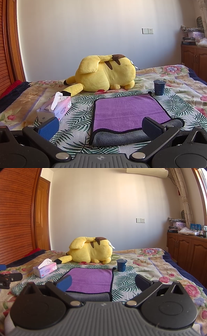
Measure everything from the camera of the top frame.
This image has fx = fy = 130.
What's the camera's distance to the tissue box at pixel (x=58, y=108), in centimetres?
The camera is 45.8 centimetres from the tissue box at pixel (x=58, y=108).

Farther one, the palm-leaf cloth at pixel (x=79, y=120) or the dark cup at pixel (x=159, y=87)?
The dark cup is the more distant one.

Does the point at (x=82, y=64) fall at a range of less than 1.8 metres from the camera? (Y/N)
Y.

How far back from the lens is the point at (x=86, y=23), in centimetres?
The camera is 160.1 centimetres from the point at (x=86, y=23).

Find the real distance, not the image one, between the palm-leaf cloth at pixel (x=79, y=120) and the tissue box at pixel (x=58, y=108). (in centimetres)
~9.0 centimetres

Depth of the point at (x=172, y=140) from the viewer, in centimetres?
7.5 centimetres from the camera.

